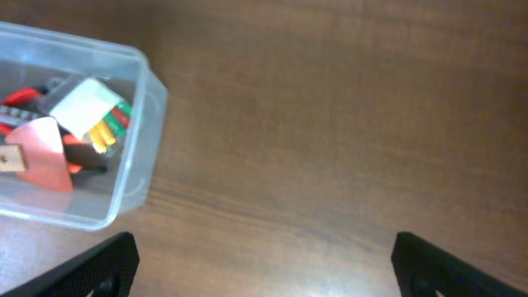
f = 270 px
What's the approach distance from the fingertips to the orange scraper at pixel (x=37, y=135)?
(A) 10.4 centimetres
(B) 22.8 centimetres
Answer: B
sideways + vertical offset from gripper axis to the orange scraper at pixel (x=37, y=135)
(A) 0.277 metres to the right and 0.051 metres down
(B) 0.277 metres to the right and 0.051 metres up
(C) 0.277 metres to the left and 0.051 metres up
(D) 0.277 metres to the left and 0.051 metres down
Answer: D
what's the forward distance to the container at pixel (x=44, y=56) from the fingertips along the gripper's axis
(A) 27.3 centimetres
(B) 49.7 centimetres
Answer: A
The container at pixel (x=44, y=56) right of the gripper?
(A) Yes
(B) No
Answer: B
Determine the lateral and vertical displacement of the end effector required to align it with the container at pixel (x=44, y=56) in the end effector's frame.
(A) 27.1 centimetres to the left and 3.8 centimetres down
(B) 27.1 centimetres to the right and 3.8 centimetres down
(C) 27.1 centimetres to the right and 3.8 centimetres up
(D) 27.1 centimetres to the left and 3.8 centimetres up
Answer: D
